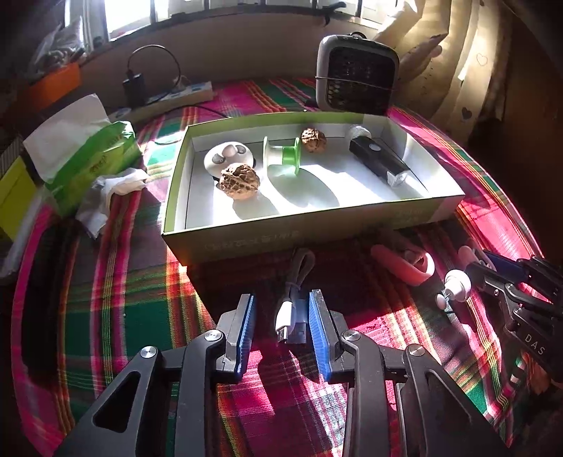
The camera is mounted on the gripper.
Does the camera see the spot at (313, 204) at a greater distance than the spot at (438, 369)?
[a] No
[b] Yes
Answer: [b] Yes
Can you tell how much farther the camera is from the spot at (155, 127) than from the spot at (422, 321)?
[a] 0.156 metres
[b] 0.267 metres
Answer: [a] 0.156 metres
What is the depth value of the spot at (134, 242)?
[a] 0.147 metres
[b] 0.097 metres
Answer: [a] 0.147 metres
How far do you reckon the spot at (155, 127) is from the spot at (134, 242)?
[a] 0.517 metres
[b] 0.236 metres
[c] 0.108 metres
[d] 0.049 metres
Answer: [b] 0.236 metres
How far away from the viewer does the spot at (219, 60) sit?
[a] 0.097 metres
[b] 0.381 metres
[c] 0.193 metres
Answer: [b] 0.381 metres
